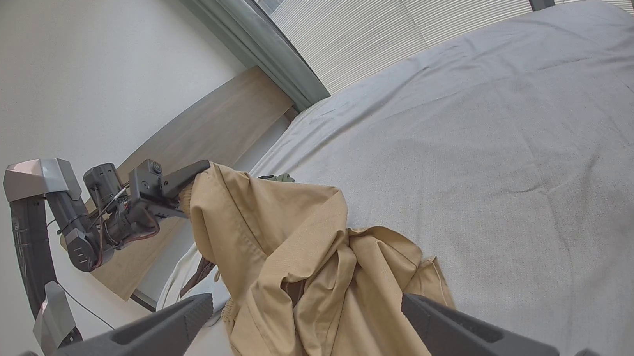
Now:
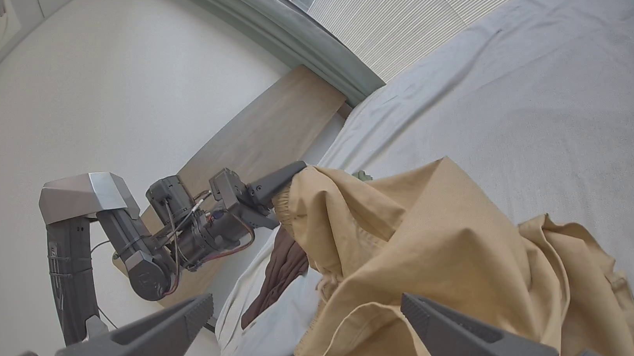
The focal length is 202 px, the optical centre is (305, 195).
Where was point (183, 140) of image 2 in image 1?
[134, 127]
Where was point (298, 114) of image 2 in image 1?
[246, 114]
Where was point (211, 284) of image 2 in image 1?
[155, 265]
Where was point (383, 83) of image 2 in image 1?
[328, 94]
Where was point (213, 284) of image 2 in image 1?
[156, 264]
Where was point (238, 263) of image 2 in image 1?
[177, 248]
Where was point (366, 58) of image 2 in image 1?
[317, 69]
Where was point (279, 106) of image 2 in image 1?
[229, 103]
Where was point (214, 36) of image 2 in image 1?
[178, 26]
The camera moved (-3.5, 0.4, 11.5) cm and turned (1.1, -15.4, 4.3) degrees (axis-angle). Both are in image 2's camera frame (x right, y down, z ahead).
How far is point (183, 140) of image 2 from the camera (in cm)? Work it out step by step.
Same point in image 1: (134, 127)
Lens distortion: too large to triangulate
Depth by eye ≈ 86.7 cm
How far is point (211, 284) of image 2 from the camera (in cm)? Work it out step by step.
Same point in image 1: (155, 265)
Lens distortion: too large to triangulate
Depth by eye ≈ 76.5 cm
